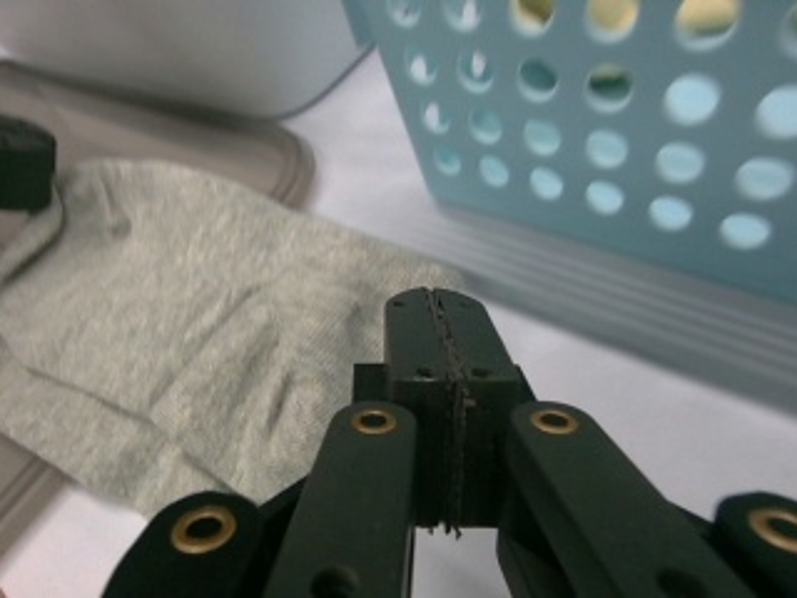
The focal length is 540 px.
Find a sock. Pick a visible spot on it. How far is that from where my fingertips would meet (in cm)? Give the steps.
Where the fingertips would meet: at (424, 331), depth ≈ 11.2 cm
Sock: at (165, 337), depth ≈ 15.5 cm
Ahead = object depth - fingertip depth = 15.5 - 11.2 = 4.3 cm
Right of the fingertips ≈ -7.1 cm
Down from the fingertips ≈ 0.5 cm
Straight-line distance = √(ahead² + right² + down²) = √(4.3² + (-7.1)² + 0.5²) = 8.3 cm
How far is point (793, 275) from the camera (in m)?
0.116
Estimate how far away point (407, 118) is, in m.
0.150
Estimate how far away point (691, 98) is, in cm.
9.7
